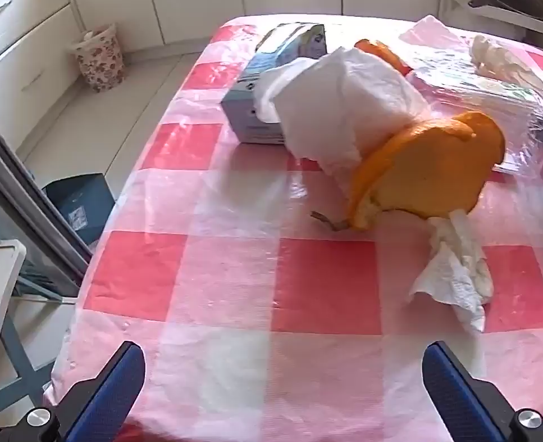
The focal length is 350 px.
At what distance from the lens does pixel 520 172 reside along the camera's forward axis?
21.0cm

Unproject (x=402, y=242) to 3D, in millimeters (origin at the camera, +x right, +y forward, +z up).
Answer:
(74, 186, -11)

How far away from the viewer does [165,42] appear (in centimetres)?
128.2

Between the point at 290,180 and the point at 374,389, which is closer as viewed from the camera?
the point at 374,389

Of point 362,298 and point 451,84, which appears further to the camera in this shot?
point 451,84

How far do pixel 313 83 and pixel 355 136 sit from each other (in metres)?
0.04

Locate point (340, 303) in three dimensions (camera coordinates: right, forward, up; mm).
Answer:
(34, 167, -41)

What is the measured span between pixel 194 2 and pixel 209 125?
46.75 inches

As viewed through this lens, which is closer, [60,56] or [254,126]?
[254,126]

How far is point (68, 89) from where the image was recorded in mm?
1203

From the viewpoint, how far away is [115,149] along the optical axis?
990mm

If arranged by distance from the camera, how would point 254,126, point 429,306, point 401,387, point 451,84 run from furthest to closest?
1. point 254,126
2. point 451,84
3. point 429,306
4. point 401,387

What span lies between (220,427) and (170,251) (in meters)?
0.10

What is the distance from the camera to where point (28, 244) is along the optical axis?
0.48 meters

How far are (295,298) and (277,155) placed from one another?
0.361 ft

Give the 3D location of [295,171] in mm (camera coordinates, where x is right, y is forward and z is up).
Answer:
(16, 228, 33)

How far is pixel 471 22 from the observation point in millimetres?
847

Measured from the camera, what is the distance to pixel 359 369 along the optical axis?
14.4 centimetres

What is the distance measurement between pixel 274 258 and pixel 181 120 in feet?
0.53

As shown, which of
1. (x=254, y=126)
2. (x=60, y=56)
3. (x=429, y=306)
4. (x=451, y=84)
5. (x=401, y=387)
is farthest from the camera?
(x=60, y=56)

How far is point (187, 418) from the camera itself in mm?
134

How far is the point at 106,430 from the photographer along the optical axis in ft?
0.25

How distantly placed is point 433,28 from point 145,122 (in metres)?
0.94
